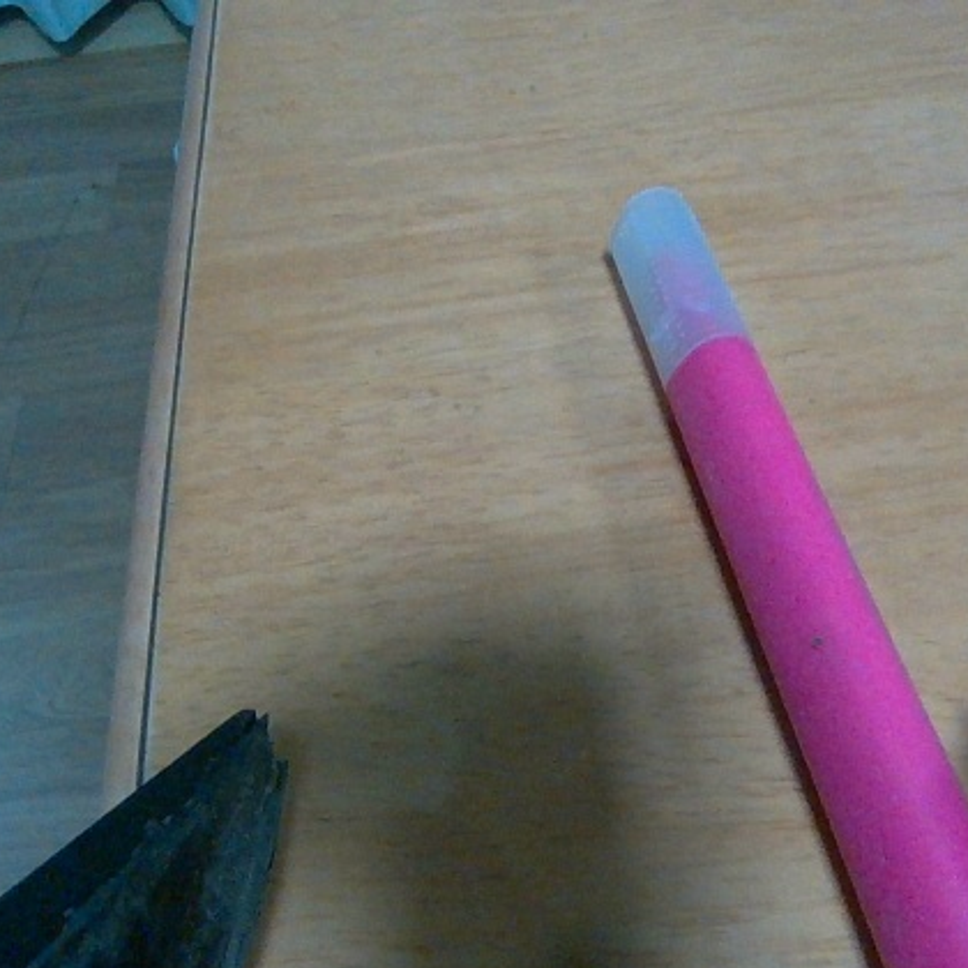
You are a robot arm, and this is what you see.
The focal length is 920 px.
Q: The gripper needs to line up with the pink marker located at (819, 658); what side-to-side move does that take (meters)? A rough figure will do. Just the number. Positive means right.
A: +0.02
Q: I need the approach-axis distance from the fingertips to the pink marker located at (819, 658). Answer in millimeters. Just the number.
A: 11
